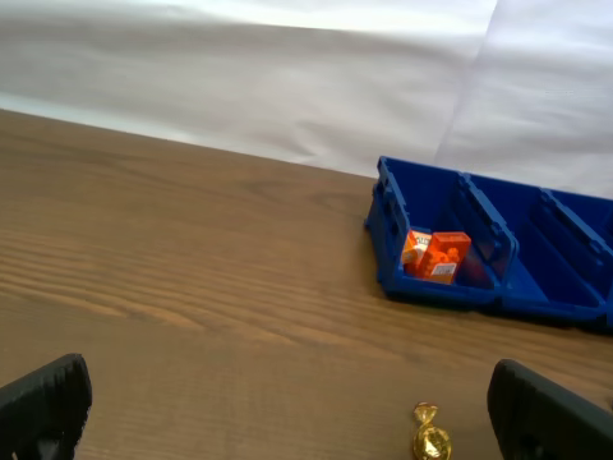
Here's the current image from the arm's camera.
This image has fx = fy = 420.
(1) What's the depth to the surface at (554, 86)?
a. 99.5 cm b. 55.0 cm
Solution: b.
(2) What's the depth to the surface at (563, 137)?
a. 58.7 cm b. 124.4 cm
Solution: a.
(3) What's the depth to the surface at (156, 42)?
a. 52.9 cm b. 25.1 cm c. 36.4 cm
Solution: a.
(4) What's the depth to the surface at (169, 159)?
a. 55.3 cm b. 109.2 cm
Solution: a.
